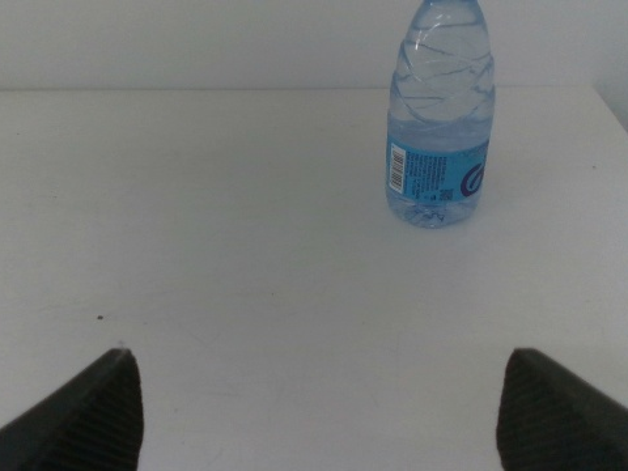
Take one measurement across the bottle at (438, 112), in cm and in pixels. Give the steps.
True size ≈ 6.2 cm
Edge pixels: (389, 111), (492, 115)
Size in pixels = √((492 - 389)² + (115 - 111)²) = 103 px
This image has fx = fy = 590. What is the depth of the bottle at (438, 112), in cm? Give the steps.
Distance = focal length × true size / size in pixels = 590 × 6.2 / 103 = 35.5 cm
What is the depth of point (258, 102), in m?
0.59
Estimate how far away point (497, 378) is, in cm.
30.5
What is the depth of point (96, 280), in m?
0.38
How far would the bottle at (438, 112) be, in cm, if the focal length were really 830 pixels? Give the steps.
Distance = focal length × true size / size in pixels = 830 × 6.2 / 103 = 50.0 cm
